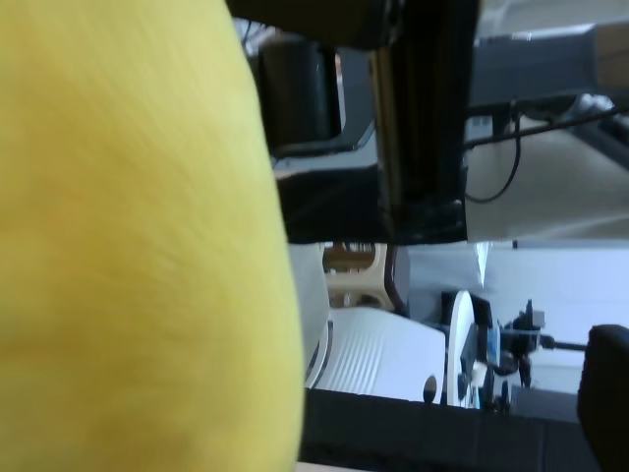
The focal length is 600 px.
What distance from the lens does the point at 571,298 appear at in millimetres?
2465

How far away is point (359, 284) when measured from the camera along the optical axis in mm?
2113

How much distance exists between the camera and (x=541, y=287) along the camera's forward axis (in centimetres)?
248.6

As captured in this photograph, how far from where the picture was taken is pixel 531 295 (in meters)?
2.50

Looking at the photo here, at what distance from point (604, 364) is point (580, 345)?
8.503 feet

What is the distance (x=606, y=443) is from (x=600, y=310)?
8.445 feet

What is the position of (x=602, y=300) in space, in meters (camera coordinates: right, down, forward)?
(1.141, 0.252, 2.419)

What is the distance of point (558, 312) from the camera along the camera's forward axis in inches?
98.29

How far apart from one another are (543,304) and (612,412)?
100.90 inches

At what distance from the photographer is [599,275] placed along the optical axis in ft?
7.89

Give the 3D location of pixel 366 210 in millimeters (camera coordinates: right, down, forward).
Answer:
(74, -40, 907)

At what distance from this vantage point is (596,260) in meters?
2.39

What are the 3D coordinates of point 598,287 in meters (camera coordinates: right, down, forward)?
(1.120, 0.201, 2.416)

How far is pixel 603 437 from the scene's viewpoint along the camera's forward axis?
0.371ft

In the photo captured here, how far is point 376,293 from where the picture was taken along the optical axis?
6.919 feet
